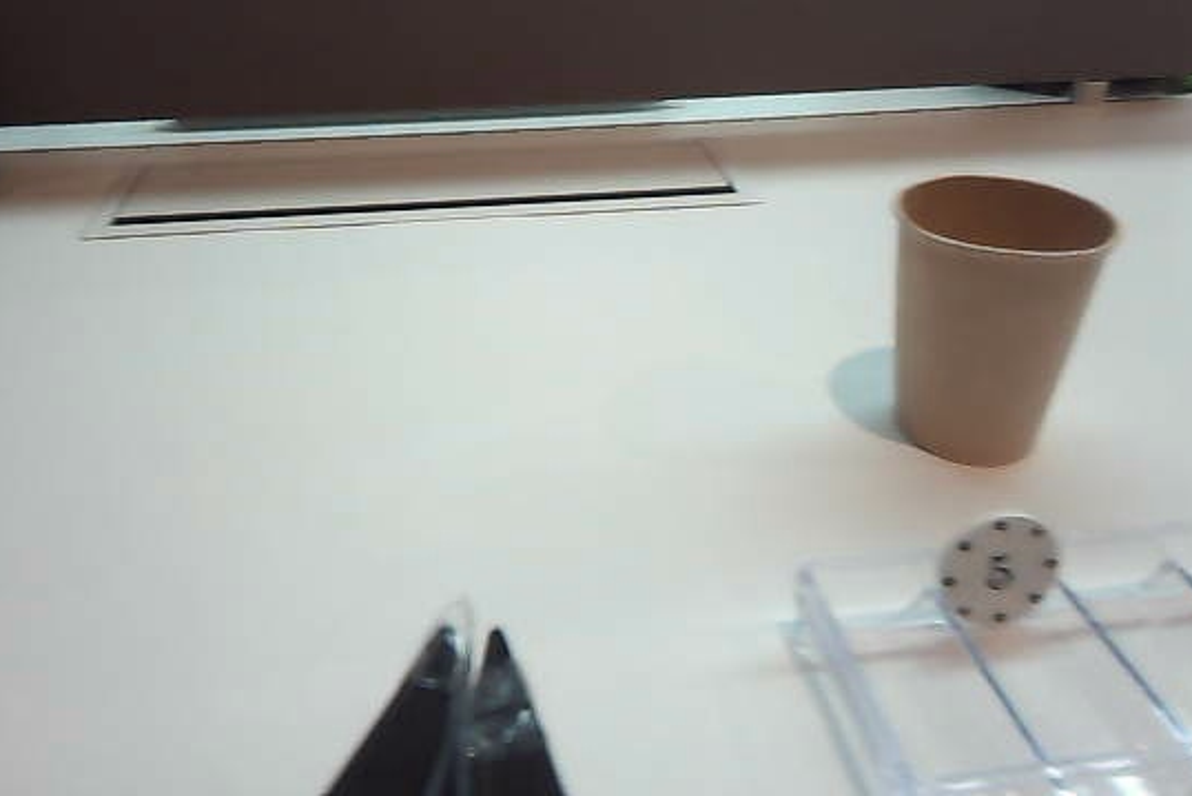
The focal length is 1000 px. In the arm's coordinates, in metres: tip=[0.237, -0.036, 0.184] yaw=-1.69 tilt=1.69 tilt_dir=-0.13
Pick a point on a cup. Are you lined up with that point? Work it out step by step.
Cup: at (1000, 318)
Where the gripper would land, going straight down: below the image
Error right in the image ~ 0.150 m
Error up in the image ~ 0.233 m
Image right, in the arm's axes = (cos(yaw), sin(yaw)) = (cos(-1.69), sin(-1.69)) = (-0.119, -0.993)
Image up, in the arm's axes = (-sin(yaw), cos(yaw)) = (0.993, -0.119)
Move = error right * image right + error up * image up = 0.150 * (-0.119, -0.993) + 0.233 * (0.993, -0.119) = (0.214, -0.177) m
New position = tip + move = (0.237, -0.036) + (0.214, -0.177) = (0.451, -0.213) m
Distance to move = sqrt(0.214**2 + (-0.177)**2) = 0.278 m
Lined up (within 0.02 m)? 0.278 >= 0.02, so no
